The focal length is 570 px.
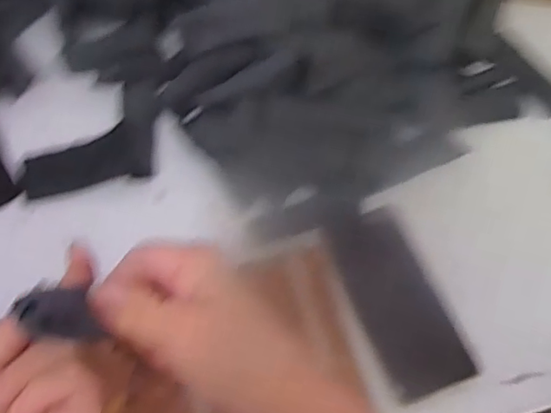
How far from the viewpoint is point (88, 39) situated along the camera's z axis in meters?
0.56

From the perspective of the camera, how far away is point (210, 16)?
0.49 m

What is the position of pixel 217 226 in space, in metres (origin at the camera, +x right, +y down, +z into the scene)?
(-0.058, 0.019, 0.555)

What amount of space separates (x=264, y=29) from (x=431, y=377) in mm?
329

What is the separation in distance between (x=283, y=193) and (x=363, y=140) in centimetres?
8.9

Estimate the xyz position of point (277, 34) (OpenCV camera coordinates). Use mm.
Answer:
(0, -154, 512)

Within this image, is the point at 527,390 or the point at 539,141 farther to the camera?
the point at 539,141

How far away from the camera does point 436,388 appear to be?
0.49 m

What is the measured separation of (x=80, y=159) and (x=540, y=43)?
47.9 cm

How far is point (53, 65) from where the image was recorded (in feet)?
1.89

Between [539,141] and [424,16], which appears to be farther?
[539,141]

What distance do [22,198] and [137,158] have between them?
0.384ft

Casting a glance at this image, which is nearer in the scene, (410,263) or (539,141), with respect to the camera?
(410,263)

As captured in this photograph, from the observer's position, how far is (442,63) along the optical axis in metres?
0.55

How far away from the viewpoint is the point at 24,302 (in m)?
0.24

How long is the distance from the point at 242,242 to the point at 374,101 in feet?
0.59

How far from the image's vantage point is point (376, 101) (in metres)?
0.54

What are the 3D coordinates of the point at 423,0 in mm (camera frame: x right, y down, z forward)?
(132, -187, 534)

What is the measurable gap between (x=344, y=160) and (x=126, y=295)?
31.8 centimetres

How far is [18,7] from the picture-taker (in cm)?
58.7

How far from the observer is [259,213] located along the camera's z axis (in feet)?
1.82
